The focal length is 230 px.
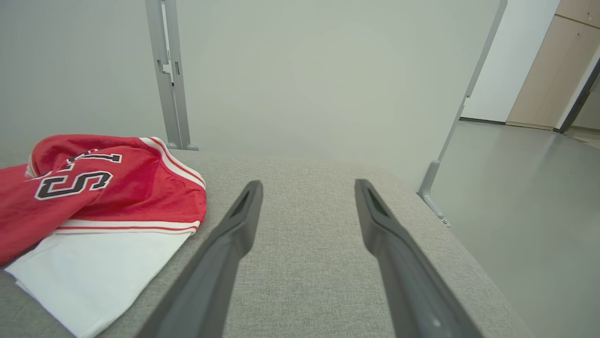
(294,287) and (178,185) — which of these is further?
(178,185)

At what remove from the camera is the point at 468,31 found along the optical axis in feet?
2.38

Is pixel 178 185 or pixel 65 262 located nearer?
pixel 65 262

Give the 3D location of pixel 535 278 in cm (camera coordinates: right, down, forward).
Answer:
(112.4, 51.7, 103.5)

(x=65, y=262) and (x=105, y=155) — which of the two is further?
(x=105, y=155)

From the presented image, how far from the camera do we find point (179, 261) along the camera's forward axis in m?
0.24

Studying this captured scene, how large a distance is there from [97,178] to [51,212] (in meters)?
0.05

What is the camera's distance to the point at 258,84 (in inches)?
29.09

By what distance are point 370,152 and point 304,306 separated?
0.76 m

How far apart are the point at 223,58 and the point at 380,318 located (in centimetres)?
73.9

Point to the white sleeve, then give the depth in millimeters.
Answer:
[102,263], 222 millimeters

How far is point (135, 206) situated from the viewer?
0.929 feet

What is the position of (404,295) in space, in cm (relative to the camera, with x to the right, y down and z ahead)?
(2.9, 3.5, 6.3)

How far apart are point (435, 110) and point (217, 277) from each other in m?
0.97

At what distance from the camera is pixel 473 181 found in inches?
70.82

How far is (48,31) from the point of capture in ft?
2.00

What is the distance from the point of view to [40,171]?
257mm

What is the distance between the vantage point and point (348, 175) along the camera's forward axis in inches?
18.38
